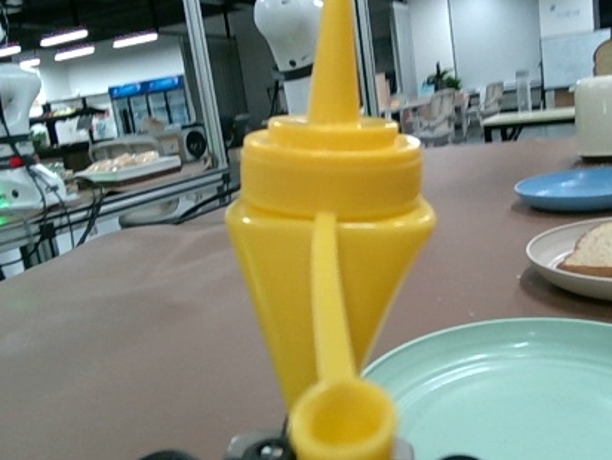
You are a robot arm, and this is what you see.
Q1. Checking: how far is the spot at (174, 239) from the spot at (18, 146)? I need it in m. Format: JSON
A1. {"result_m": 0.926}

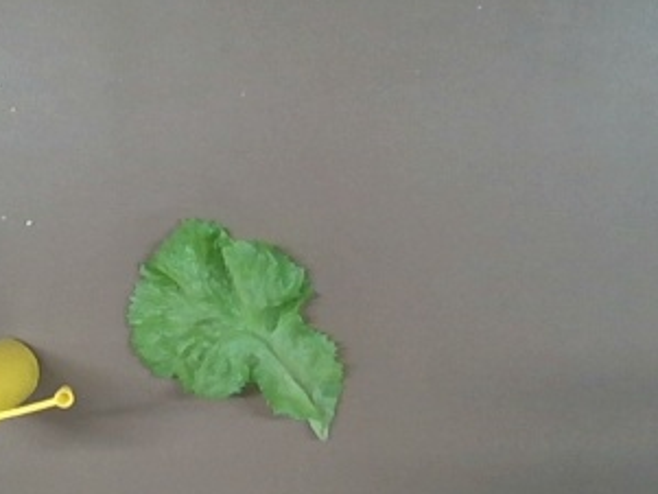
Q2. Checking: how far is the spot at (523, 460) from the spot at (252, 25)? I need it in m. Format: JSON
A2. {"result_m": 0.343}

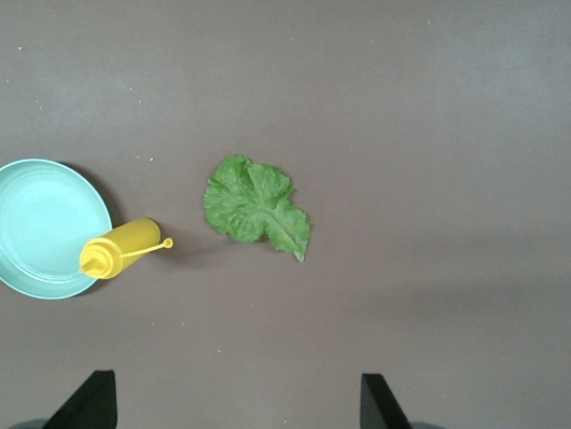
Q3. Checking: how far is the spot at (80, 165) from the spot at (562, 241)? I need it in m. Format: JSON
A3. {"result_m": 0.670}

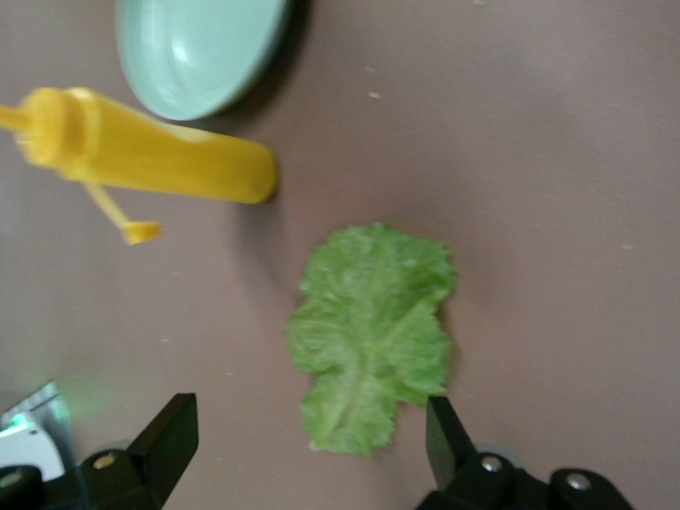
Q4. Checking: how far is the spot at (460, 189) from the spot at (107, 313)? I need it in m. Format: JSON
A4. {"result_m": 0.396}

